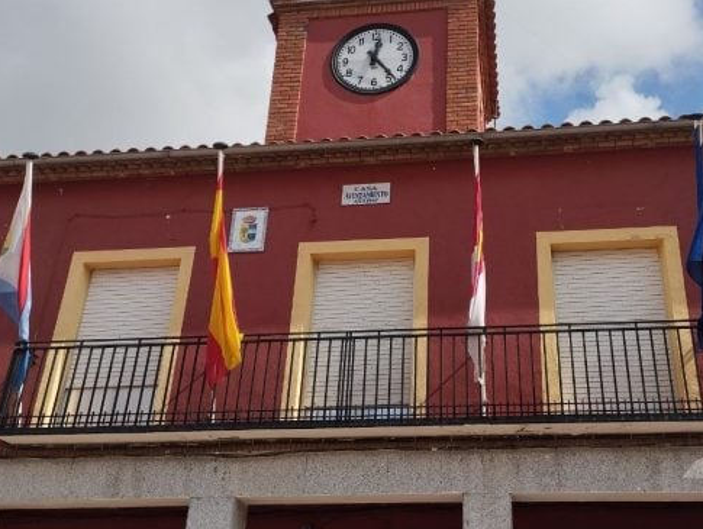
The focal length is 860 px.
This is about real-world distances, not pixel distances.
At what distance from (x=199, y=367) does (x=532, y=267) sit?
3434 millimetres

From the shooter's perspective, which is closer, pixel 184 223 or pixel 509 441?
pixel 509 441

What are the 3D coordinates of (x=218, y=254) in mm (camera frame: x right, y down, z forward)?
(-1258, -99, 8217)

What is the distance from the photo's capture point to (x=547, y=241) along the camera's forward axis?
8.48 meters

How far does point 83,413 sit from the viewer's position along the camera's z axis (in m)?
8.45

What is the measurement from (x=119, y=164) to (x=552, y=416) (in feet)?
18.2

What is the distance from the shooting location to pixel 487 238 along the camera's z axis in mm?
8650

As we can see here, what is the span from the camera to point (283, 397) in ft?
27.1

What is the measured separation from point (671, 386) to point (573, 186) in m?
2.26

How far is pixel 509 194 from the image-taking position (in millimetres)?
8831

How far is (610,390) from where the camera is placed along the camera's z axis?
787 centimetres

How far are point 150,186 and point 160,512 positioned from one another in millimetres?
3526

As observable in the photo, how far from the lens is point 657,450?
7.20m

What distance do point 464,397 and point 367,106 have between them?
202 inches

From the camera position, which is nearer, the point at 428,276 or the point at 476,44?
the point at 428,276

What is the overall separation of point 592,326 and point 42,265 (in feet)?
19.1

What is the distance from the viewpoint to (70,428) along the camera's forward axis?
7.96 metres

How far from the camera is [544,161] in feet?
29.3

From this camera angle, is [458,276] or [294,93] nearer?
[458,276]

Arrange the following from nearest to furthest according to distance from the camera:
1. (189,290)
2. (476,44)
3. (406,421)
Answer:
(406,421), (189,290), (476,44)

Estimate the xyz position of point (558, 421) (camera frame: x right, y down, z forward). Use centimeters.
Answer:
(175, 132, 717)

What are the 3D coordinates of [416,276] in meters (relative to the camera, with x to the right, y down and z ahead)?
(0.66, 0.12, 8.63)

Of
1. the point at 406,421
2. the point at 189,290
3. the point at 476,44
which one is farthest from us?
the point at 476,44
